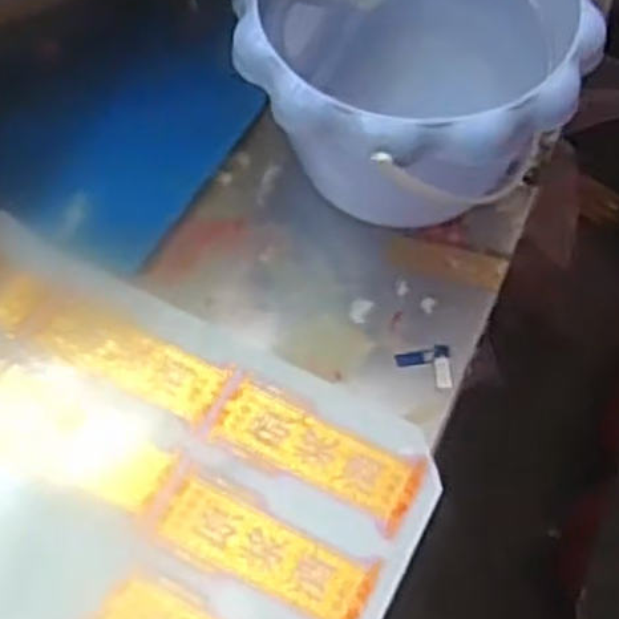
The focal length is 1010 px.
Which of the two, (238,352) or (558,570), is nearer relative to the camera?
(238,352)

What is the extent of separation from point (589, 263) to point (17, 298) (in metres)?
0.605

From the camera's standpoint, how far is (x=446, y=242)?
1.653ft

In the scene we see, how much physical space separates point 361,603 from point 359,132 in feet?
0.630

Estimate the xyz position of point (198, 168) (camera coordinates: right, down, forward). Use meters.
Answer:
(-0.057, -0.073, 0.518)

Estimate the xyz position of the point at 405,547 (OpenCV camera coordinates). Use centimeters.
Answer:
(4.0, 9.9, 43.4)

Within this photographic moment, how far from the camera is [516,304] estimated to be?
0.926 meters

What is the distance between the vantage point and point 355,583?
1.399 feet

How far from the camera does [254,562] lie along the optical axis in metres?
0.429

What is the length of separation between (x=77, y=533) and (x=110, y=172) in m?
0.183

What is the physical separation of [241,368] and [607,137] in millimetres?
889

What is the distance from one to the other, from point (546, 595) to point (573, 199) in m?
0.365

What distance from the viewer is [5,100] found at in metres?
0.503

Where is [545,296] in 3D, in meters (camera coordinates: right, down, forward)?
(0.213, -0.012, 0.920)

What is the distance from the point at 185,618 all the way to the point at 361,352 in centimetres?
14.1

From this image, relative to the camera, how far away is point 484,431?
0.943 m

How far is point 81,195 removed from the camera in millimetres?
507

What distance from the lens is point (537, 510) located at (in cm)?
96.0

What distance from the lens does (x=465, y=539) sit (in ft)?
3.113

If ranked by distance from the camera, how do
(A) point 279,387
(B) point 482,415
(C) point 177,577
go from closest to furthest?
(C) point 177,577 < (A) point 279,387 < (B) point 482,415

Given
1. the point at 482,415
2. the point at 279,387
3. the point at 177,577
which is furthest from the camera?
the point at 482,415

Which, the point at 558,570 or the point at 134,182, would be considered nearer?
the point at 134,182

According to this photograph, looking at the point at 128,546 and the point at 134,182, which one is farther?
the point at 134,182
